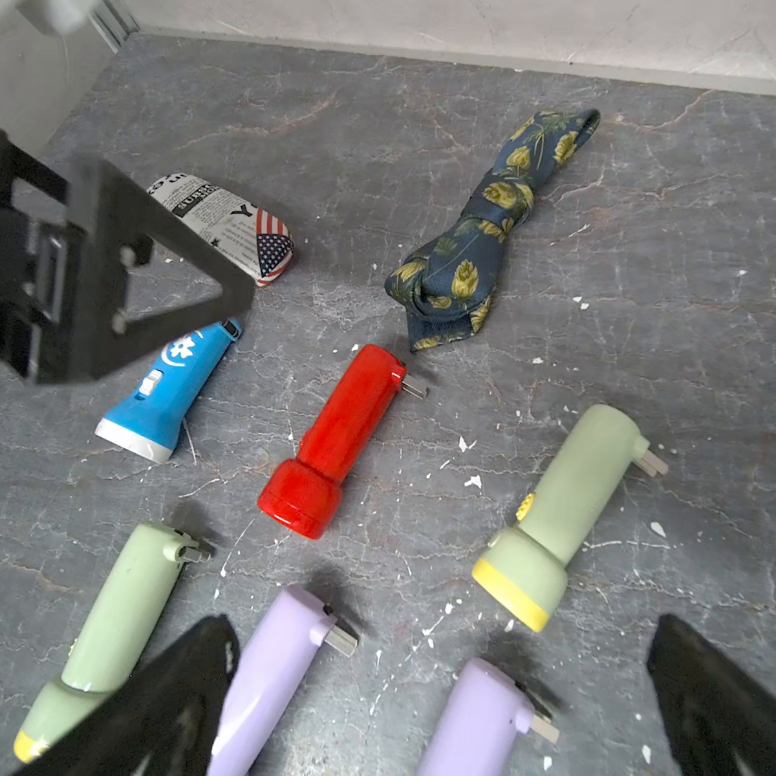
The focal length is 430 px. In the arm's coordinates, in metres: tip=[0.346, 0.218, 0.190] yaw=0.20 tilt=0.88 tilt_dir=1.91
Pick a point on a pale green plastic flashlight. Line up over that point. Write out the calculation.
Pale green plastic flashlight: at (519, 570)
Spot straight below the gripper: (498, 608)
Error right in the image ≈ 0.014 m
Error up in the image ≈ 0.018 m
Image right, in the arm's axes = (cos(yaw), sin(yaw)) = (cos(0.20), sin(0.20)) = (0.980, 0.199)
Image up, in the arm's axes = (-sin(yaw), cos(yaw)) = (-0.199, 0.980)
Move = error right * image right + error up * image up = 0.014 * (0.980, 0.199) + 0.018 * (-0.199, 0.980) = (0.010, 0.020) m
Target = tip + move = (0.346, 0.218) + (0.010, 0.020) = (0.356, 0.238) m
Length of the move = sqrt(0.010^2 + 0.020^2) = 0.022 m
Already lined up (within 0.02 m)? 0.022 >= 0.02, so no
